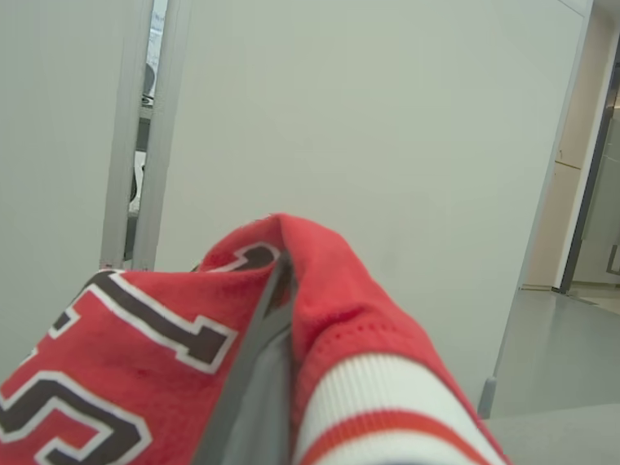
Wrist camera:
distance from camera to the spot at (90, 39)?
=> Approximately 56.1cm.
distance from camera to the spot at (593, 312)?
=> Approximately 321.1cm.
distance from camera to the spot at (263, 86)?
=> Approximately 68.3cm.
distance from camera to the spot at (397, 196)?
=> Approximately 86.0cm.
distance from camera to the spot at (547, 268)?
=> Approximately 370.8cm.
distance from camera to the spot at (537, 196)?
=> Approximately 105.5cm.
